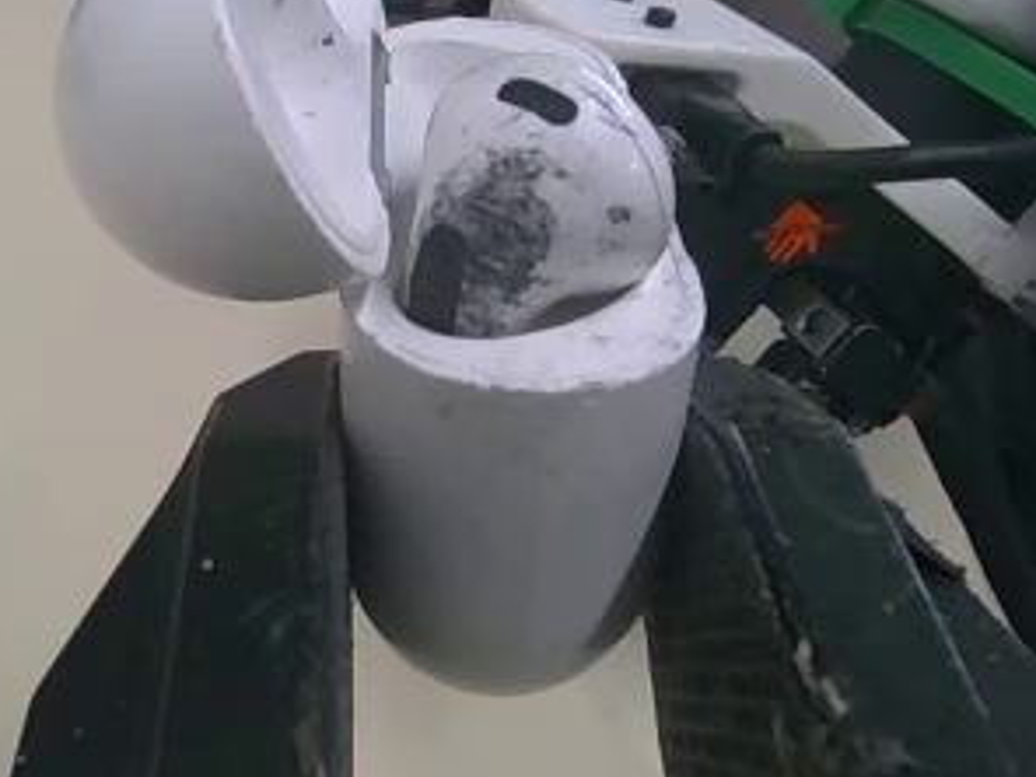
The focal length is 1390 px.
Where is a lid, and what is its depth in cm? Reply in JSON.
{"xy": [225, 36], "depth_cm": 6.7}
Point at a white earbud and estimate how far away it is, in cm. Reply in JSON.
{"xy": [544, 194], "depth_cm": 7.2}
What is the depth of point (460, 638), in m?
0.08
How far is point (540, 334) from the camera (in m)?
0.07
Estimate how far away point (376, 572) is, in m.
0.08
